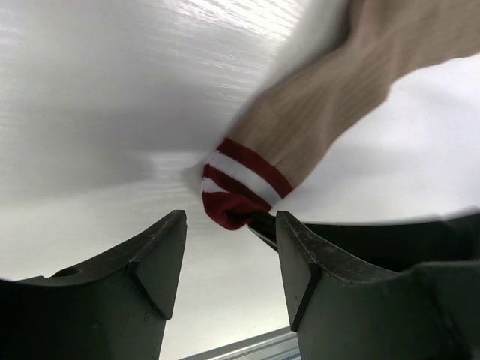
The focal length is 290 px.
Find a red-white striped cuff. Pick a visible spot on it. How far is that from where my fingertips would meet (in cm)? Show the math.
Where the fingertips would meet: pixel (230, 216), depth ≈ 14.9 cm
Red-white striped cuff: pixel (242, 185), depth ≈ 19.3 cm
Forward = object depth - fingertip depth = 19.3 - 14.9 = 4.4 cm
Right of the fingertips ≈ 0.6 cm
Down from the fingertips ≈ -1.5 cm
Total distance = sqrt(forward^2 + right^2 + down^2) = sqrt(4.4^2 + 0.6^2 + (-1.5)^2) = 4.7 cm
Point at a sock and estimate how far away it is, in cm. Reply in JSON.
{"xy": [282, 136], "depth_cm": 19.2}
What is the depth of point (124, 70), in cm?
13.1
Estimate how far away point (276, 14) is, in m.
0.150
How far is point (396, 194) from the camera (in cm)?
30.3
